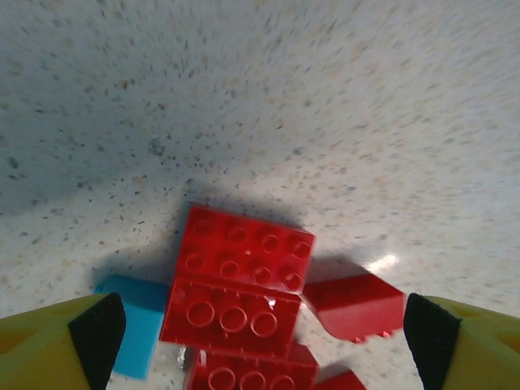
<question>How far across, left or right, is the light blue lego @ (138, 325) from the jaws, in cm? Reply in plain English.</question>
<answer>The horizontal offset in the image from the tool tip to the light blue lego @ (138, 325) is 5.4 centimetres to the left.</answer>
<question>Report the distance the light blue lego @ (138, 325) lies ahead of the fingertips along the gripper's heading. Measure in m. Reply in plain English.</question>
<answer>Along the tool axis, the light blue lego @ (138, 325) sits beyond the tool tip by 0.026 metres.</answer>
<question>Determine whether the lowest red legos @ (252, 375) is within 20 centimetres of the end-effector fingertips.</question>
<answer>yes</answer>
